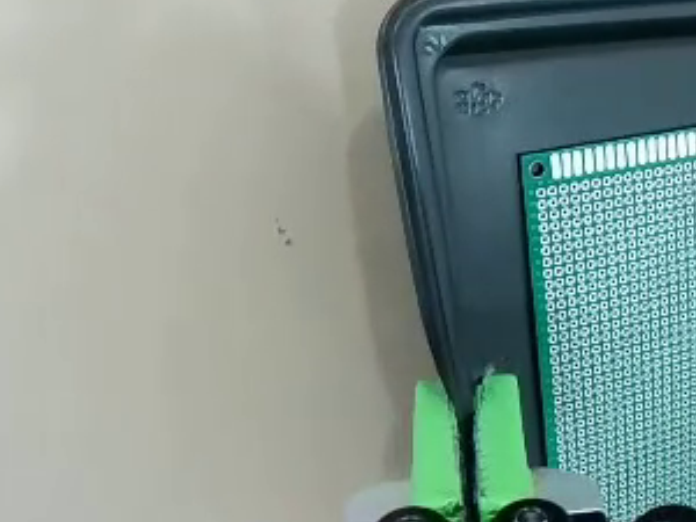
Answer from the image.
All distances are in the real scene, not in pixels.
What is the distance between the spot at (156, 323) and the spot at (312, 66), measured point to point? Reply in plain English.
They're about 57 millimetres apart.
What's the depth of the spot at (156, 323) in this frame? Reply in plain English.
Looks like 161 millimetres.
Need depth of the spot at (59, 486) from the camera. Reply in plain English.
It's about 166 millimetres away.
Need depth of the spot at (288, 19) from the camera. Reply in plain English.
It's 150 millimetres away.
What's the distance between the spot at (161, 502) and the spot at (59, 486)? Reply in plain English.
Estimated: 22 millimetres.
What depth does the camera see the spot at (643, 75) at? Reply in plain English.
Its depth is about 153 millimetres.
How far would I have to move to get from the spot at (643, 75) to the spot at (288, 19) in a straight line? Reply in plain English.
Straight line: 69 millimetres.
